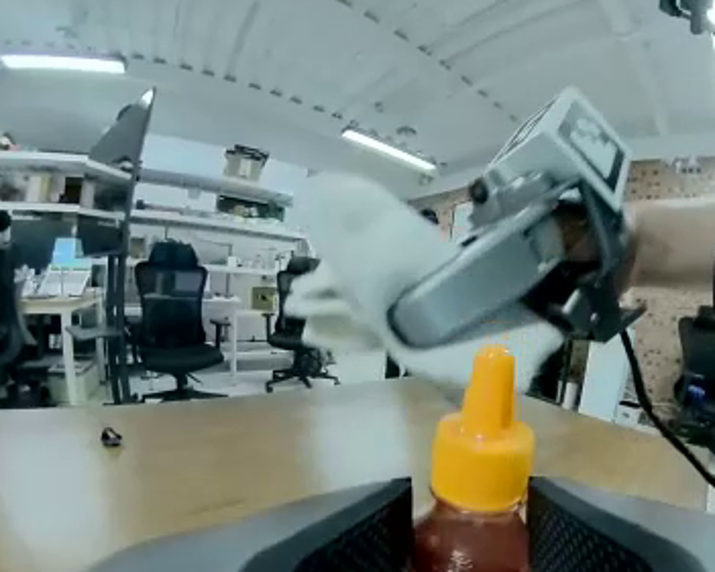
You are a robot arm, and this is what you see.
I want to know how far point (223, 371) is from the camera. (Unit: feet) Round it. 10
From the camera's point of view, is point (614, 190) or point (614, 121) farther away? point (614, 121)
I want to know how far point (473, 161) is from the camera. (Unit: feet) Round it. 13
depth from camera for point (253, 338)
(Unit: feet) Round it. 15
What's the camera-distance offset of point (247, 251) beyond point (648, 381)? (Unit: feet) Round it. 9
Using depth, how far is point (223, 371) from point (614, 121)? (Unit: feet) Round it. 15
